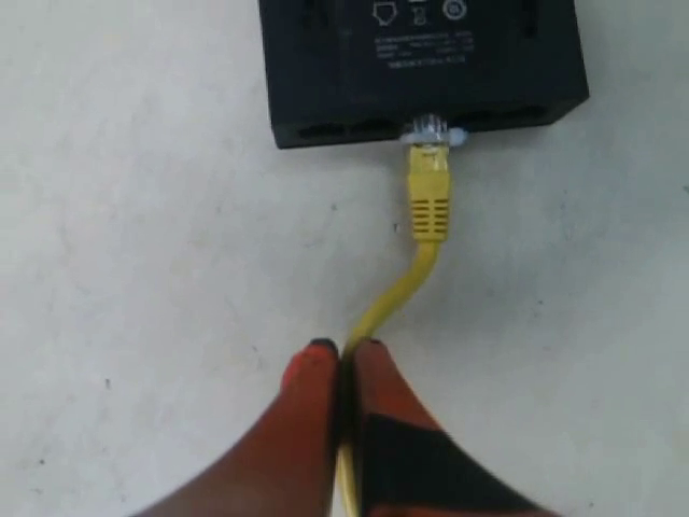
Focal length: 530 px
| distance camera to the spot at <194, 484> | 0.064 m |
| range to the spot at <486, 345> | 0.147 m |
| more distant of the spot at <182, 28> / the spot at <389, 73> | the spot at <182, 28> |
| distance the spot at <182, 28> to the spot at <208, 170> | 0.044 m |
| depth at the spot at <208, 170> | 0.151 m |
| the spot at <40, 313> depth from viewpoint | 0.142 m |
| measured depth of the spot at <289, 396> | 0.088 m |
